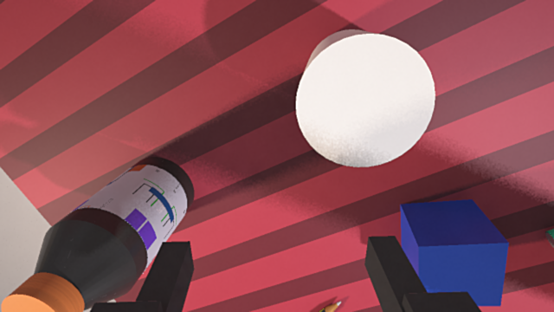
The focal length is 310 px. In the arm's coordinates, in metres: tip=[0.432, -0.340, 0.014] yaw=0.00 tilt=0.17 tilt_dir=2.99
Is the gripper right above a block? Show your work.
Block: at (455, 249)
Spot straight below the gripper: (294, 173)
Gap right in the picture ~ 0.098 m
Gap up in the picture ~ -0.020 m
Picture right, in the arm's axes = (cos(yaw), sin(yaw)) = (cos(0.00), sin(0.00)) = (1.000, 0.000)
Picture up, in the arm's axes = (-sin(yaw), cos(yaw)) = (0.000, 1.000)
Move = gap right * picture right + gap up * picture up = 0.098 * (1.000, 0.000) + (-0.020) * (0.000, 1.000) = (0.098, -0.020) m
Target = tip + move = (0.432, -0.340) + (0.098, -0.020) = (0.530, -0.360) m
Length of the move = sqrt(0.098**2 + (-0.020)**2) = 0.100 m
Lined up (within 0.02 m)? 0.100 >= 0.02, so no
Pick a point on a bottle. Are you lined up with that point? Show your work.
Bottle: at (106, 240)
Spot straight below the gripper: (294, 173)
Gap right in the picture ~ -0.090 m
Gap up in the picture ~ -0.001 m
Picture right, in the arm's axes = (cos(yaw), sin(yaw)) = (cos(0.00), sin(0.00)) = (1.000, 0.000)
Picture up, in the arm's axes = (-sin(yaw), cos(yaw)) = (0.000, 1.000)
Move = gap right * picture right + gap up * picture up = -0.090 * (1.000, 0.000) + (-0.001) * (0.000, 1.000) = (-0.090, -0.001) m
Target = tip + move = (0.432, -0.340) + (-0.090, -0.001) = (0.342, -0.341) m
Length of the move = sqrt((-0.090)**2 + (-0.001)**2) = 0.090 m
Lined up (within 0.02 m)? 0.090 >= 0.02, so no
